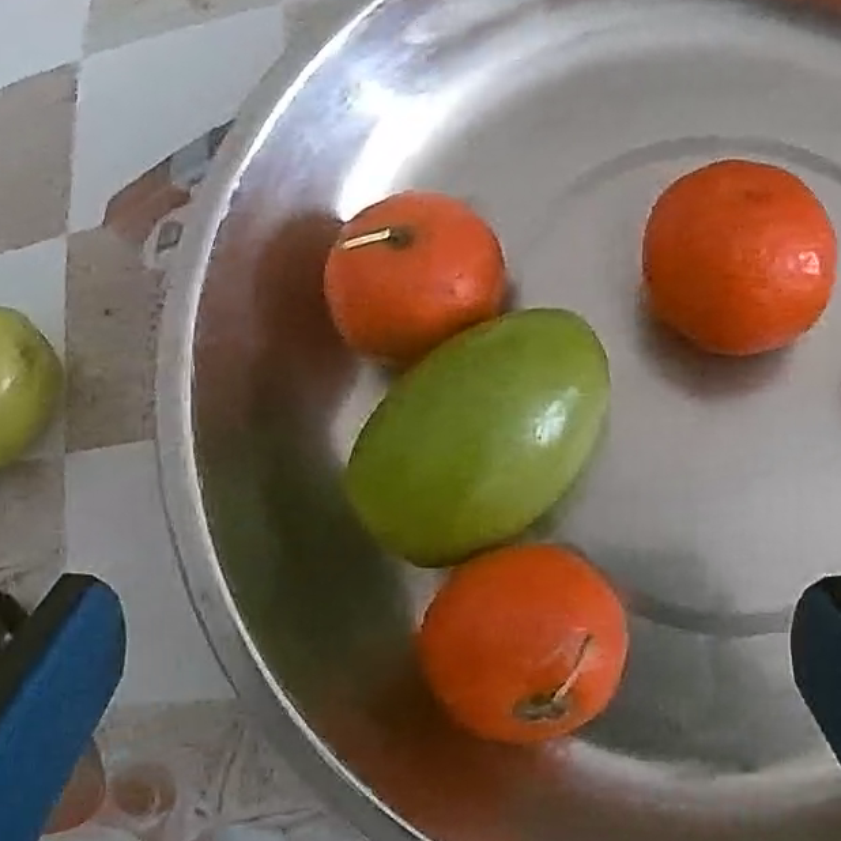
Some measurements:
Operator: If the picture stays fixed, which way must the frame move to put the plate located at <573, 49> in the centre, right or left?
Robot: right
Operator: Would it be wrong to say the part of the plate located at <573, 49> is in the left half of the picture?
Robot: yes
